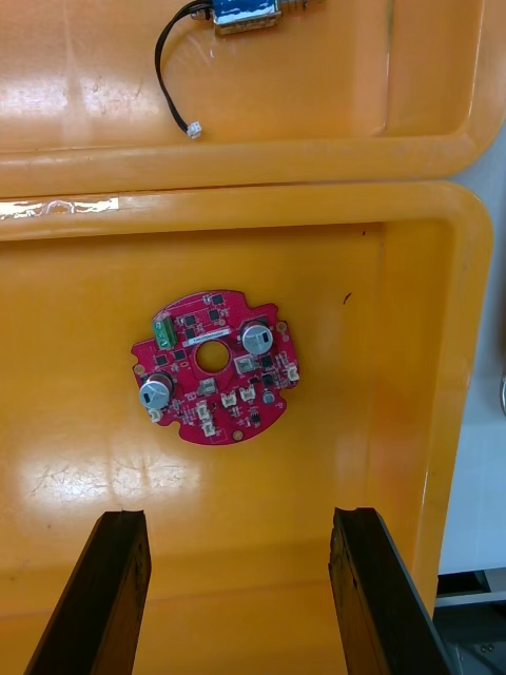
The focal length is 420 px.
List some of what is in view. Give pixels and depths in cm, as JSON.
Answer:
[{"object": "board", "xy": [214, 366], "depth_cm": 24.0}]

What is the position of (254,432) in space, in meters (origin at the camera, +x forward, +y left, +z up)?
(0.246, -0.007, -0.063)

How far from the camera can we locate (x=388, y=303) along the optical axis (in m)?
0.233

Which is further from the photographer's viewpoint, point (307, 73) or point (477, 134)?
point (307, 73)

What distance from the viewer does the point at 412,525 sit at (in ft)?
0.734

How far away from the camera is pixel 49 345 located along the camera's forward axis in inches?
9.16

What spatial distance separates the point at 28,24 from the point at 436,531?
0.319 metres

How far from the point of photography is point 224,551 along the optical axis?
11.45 inches

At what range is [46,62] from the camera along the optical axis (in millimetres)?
190

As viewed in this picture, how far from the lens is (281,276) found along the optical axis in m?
0.233

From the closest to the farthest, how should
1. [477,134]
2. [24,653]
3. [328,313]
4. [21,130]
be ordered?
[477,134], [21,130], [328,313], [24,653]

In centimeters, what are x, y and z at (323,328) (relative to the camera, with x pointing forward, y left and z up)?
(24.5, -4.7, -0.1)

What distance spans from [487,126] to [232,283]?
0.442 feet

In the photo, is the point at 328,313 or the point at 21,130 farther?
the point at 328,313

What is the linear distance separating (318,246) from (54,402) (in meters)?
0.178

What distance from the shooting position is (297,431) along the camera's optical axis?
26.6cm

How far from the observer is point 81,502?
26.8cm

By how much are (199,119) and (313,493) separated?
0.240m
